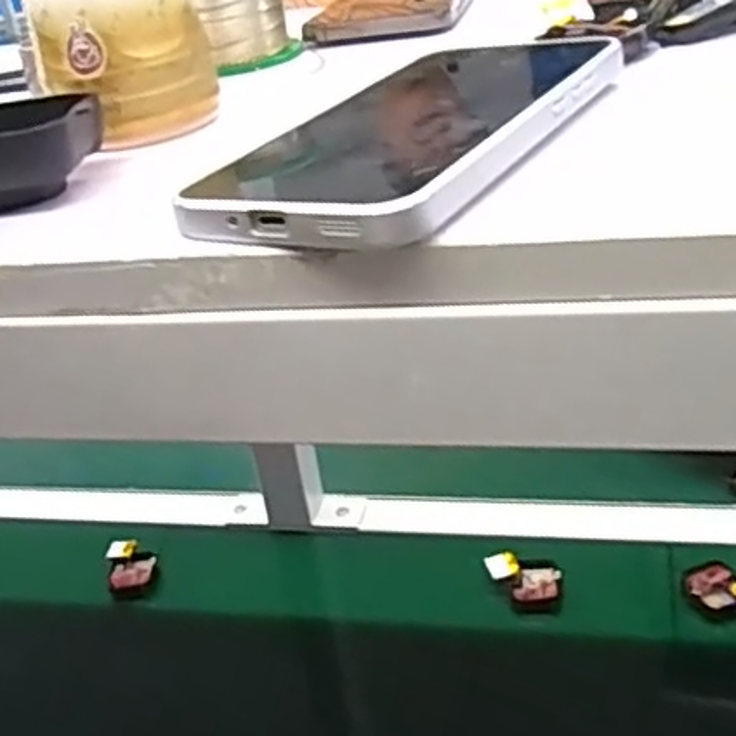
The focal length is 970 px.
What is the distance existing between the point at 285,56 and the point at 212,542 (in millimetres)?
467

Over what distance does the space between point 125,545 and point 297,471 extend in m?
0.155

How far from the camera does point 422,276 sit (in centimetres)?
23.9

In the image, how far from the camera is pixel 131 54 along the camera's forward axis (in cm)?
33.8

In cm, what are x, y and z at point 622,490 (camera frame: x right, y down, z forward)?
(20.5, 9.8, 80.0)

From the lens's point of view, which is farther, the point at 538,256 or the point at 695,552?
the point at 695,552

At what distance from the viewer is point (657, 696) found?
1075mm

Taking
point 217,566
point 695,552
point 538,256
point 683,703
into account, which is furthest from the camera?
point 683,703

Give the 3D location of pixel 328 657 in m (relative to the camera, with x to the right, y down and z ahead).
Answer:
(-0.037, 0.268, 0.926)

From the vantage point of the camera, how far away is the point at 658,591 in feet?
2.315

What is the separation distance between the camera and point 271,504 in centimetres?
81.3

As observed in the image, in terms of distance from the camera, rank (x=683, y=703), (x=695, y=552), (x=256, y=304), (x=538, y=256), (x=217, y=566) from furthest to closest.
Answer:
(x=683, y=703)
(x=217, y=566)
(x=695, y=552)
(x=256, y=304)
(x=538, y=256)

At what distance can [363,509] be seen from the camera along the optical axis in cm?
82.2

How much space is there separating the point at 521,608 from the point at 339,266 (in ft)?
1.687

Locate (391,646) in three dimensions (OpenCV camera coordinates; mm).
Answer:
(22, 262, 938)

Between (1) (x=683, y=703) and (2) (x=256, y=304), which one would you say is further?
(1) (x=683, y=703)

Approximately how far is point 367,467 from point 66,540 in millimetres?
279

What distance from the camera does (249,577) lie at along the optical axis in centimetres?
81.4

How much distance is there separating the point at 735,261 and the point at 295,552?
25.48 inches

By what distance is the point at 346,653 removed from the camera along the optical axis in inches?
36.28

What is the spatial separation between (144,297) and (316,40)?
26.8 centimetres

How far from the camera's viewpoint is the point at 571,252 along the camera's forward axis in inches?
8.98
